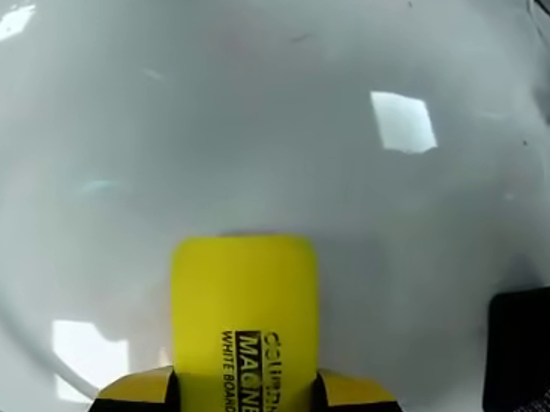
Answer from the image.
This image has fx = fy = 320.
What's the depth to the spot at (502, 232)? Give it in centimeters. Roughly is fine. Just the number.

16

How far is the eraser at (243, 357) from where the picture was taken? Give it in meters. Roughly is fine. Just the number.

0.09

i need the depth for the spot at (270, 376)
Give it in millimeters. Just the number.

86

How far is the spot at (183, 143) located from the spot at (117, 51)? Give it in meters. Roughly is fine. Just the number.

0.08

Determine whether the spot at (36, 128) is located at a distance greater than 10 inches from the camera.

No

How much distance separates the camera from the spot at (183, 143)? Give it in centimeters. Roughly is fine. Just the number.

14

